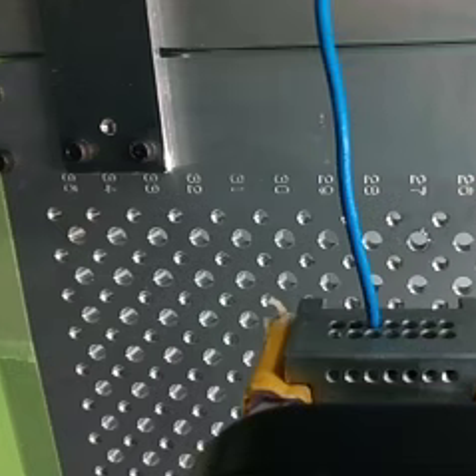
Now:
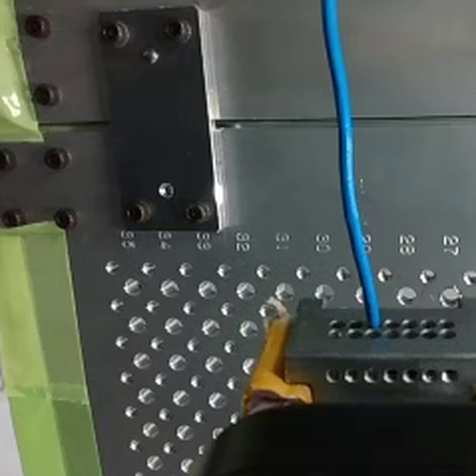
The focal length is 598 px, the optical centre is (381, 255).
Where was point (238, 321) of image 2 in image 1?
[192, 270]
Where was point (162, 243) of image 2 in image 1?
[106, 187]
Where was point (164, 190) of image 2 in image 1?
[106, 126]
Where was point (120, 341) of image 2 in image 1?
[67, 294]
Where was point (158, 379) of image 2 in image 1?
[109, 334]
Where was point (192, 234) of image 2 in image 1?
[138, 175]
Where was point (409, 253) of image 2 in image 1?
[373, 194]
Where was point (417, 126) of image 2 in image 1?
[380, 53]
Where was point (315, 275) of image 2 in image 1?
[274, 220]
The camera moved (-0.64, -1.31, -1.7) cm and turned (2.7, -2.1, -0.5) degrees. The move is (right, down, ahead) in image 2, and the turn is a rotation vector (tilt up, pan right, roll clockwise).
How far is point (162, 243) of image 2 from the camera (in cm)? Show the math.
Same point in image 1: (106, 187)
Lens distortion: small
With the camera's turn undone = (106, 187) rotated by (-2.7, 2.1, 0.5) degrees = (134, 214)
Disparity in y = 214 − 243 = -29 px
Pixels from centre = 214 − 255 = -41 px
Depth = (focal length × move down − pixels from centre × move ahead) ÷ disparity = (598 × (-1.31) − (-41) × (-1.7)) ÷ (-29) = (-783.38 − 69.7) ÷ (-29) = -853.08 ÷ (-29) = 29.4 cm
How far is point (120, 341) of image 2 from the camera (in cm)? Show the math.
Same point in image 1: (67, 294)
Lens distortion: small
With the camera's turn undone = (67, 294) rotated by (-2.7, 2.1, 0.5) degrees = (93, 319)
Disparity in x = 93 − 120 = -27 px
Pixels from centre = 93 − 381 = -288 px
Depth = (focal length × move right − pixels from centre × move ahead) ÷ disparity = (598 × (-0.64) − (-288) × (-1.7)) ÷ (-27) = (-382.72 − 489.6) ÷ (-27) = -872.32 ÷ (-27) = 32.3 cm
